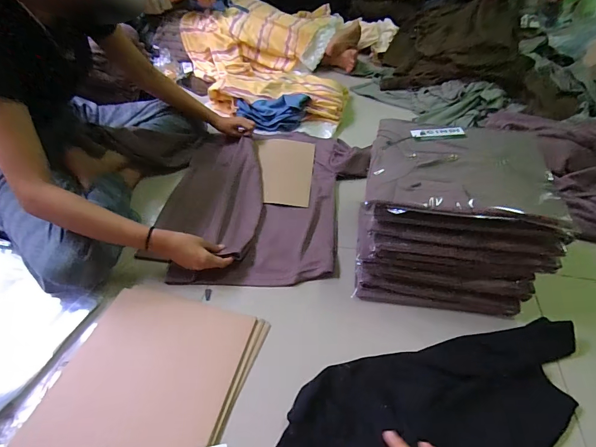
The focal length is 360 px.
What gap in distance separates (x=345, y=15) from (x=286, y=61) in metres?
0.627

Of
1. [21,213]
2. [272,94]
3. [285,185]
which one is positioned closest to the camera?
[21,213]

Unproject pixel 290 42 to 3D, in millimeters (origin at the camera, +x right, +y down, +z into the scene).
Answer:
(-29, -702, 1400)

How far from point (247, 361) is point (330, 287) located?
0.203 m

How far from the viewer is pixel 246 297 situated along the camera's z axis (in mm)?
654

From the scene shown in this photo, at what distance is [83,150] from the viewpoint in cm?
79.9

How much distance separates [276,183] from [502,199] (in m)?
0.509

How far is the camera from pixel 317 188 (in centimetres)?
87.0

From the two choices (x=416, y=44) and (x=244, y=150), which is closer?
(x=244, y=150)

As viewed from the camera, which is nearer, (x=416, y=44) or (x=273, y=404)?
(x=273, y=404)

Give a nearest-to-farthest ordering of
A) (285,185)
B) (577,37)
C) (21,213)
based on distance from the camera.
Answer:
(21,213) < (285,185) < (577,37)

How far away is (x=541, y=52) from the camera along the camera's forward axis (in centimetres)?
136.1

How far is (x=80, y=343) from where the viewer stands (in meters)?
0.583

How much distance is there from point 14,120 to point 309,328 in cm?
55.5

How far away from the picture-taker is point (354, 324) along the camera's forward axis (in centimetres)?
61.5

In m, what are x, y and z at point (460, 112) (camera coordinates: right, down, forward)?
(0.488, -0.332, 1.084)

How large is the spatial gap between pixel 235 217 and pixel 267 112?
44.4cm

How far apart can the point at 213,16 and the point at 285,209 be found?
1.036 m

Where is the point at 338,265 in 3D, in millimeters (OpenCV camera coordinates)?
(79, 84, 713)

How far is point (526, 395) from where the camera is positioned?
0.519 m

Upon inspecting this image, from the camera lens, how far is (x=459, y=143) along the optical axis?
24.03 inches

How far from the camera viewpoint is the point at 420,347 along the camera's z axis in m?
0.586

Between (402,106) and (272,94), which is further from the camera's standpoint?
(402,106)
